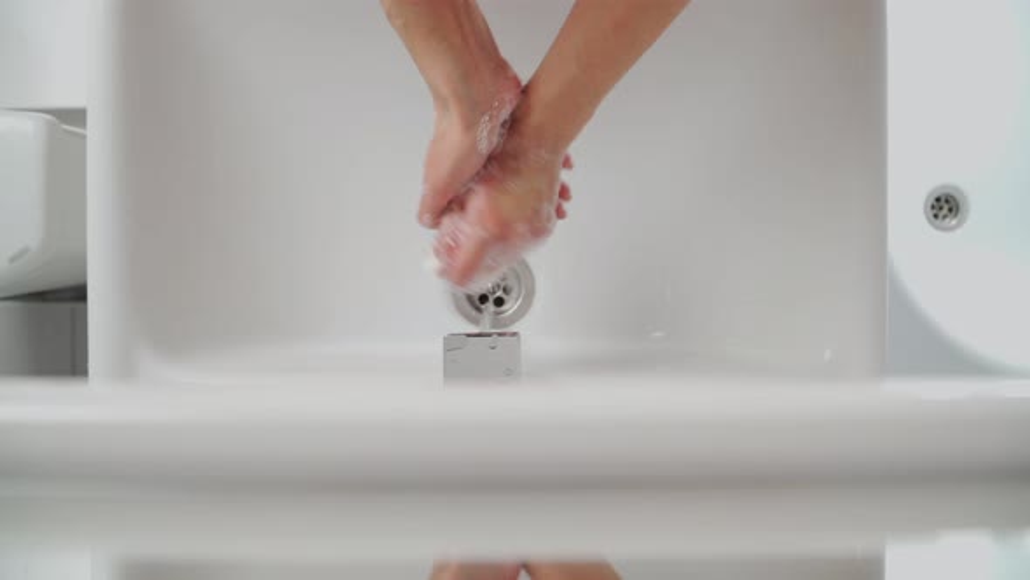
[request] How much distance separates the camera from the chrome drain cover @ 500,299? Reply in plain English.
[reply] That's 4.0ft.
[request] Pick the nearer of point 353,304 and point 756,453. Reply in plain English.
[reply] Point 756,453, I think.
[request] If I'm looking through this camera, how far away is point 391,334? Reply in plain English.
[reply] 4.1ft or so.
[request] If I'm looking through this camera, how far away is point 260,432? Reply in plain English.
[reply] Estimated at 2.5ft.
